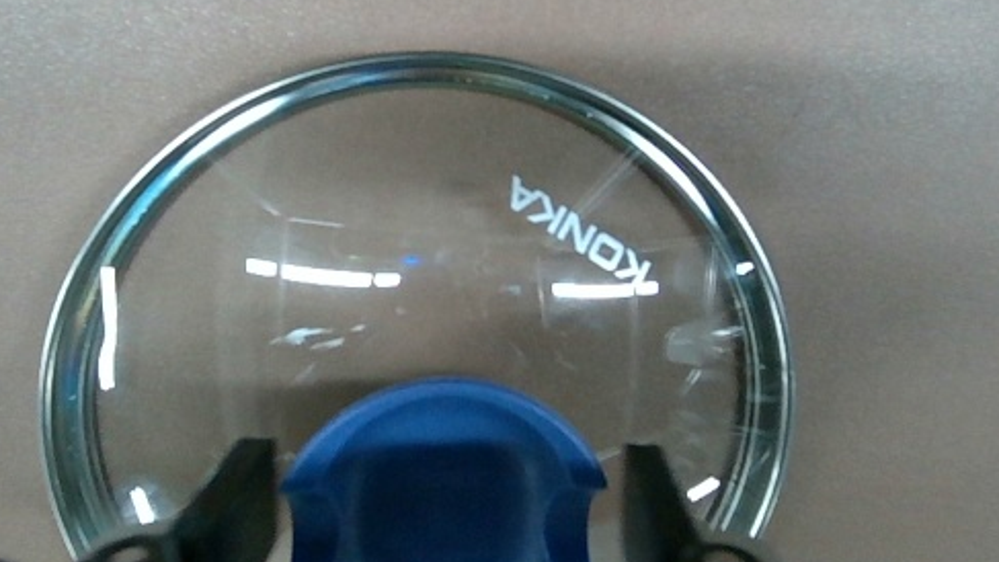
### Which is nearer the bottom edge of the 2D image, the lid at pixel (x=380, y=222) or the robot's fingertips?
the robot's fingertips

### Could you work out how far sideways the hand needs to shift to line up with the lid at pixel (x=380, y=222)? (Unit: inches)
0.7 in left

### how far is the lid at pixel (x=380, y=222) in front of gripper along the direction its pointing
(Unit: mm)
approximately 21 mm

